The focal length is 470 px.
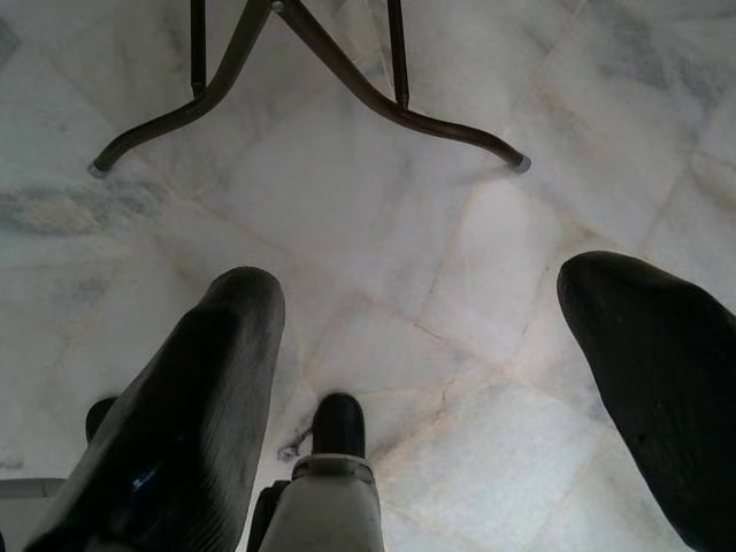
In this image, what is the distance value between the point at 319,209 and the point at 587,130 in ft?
1.443

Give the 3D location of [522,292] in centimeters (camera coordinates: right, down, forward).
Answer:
(22.4, 3.0, 68.0)

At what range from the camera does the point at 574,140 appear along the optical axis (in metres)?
0.725

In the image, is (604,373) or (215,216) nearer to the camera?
(604,373)

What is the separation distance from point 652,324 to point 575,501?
69.6 centimetres

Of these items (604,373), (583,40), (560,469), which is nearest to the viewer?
(604,373)

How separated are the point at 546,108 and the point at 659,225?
9.88 inches

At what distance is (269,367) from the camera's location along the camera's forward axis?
0.293 feet

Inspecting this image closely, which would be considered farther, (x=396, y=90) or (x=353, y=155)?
(x=353, y=155)

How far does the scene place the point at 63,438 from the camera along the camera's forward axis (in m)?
0.628

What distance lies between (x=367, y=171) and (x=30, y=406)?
572 millimetres

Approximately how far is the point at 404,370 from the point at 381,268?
0.149 m

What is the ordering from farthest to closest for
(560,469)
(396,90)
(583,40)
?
(583,40)
(560,469)
(396,90)

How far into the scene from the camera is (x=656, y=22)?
77.9 centimetres

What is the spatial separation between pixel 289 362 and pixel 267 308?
57.9cm

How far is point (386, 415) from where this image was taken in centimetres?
64.6

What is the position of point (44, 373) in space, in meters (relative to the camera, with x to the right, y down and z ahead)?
(-0.451, 0.140, 0.639)

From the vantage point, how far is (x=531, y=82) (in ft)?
2.416

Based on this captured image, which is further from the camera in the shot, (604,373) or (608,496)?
(608,496)

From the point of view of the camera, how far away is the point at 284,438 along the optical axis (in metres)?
0.636

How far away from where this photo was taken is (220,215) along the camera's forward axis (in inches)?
26.68

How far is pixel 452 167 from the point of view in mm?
703

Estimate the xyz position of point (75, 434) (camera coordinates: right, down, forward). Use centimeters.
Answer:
(-40.2, 22.1, 63.0)
